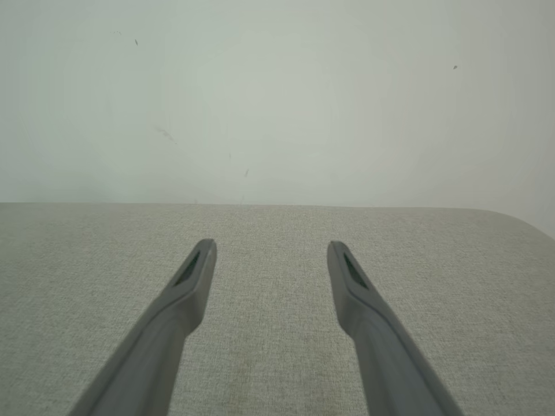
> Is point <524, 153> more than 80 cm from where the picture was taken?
no
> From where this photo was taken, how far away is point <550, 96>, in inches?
I'd say 20.6 in.
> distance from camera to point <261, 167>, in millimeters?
Close to 611 mm.
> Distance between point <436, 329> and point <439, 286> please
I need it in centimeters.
Somewhere around 5.9 cm.
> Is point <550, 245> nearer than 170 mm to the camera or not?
no
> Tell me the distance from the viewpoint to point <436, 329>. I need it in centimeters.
It's roughly 22.1 cm from the lens.
